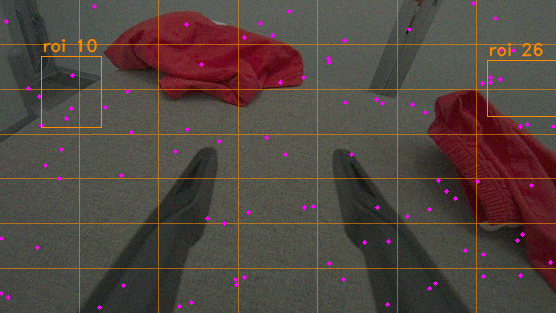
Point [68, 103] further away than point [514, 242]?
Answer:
Yep.
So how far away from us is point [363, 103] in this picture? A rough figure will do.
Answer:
40 centimetres, roughly.
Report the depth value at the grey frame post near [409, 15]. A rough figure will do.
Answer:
Looks like 64 centimetres.
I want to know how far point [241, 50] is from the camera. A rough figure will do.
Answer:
Roughly 37 centimetres.
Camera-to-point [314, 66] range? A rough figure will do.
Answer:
About 74 centimetres.
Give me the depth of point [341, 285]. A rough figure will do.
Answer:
Looks like 19 centimetres.
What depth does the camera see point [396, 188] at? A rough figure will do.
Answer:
It's roughly 27 centimetres from the lens.
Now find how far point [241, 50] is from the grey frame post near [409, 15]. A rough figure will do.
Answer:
Roughly 47 centimetres in a straight line.
